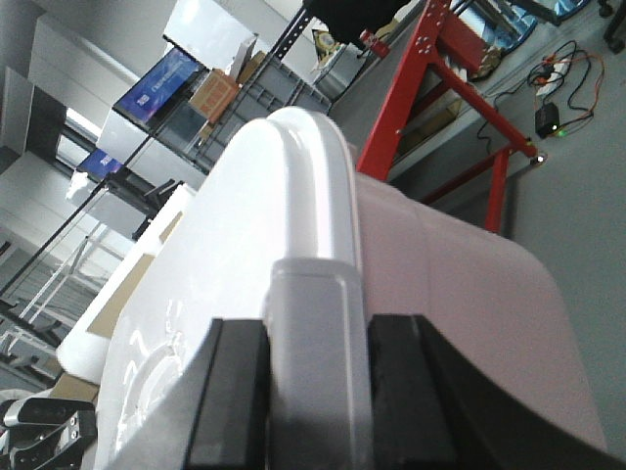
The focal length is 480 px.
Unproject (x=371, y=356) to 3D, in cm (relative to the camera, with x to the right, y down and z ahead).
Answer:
(1.1, 2.7, 9.4)

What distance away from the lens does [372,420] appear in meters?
0.085

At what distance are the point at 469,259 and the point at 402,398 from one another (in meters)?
0.076

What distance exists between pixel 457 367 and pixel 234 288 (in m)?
0.087

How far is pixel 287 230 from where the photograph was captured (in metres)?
0.111

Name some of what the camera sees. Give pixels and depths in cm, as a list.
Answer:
- bin [450, 283]: 13.1 cm

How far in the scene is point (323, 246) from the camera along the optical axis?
10.6cm

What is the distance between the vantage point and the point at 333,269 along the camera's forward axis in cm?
10.5

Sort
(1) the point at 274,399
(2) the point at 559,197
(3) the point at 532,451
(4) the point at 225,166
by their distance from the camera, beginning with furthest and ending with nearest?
(2) the point at 559,197
(4) the point at 225,166
(1) the point at 274,399
(3) the point at 532,451

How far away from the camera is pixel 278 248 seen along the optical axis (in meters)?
0.117

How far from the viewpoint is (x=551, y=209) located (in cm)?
151.4

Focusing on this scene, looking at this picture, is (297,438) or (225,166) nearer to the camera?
(297,438)

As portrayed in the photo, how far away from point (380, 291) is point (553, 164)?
173.2 cm

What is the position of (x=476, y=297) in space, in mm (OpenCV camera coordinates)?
(46, 22, 138)

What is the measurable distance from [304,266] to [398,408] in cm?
3.8

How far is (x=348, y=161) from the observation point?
0.422 ft

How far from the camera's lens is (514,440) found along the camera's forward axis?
0.223 feet

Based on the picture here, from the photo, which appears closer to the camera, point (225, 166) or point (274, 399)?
point (274, 399)
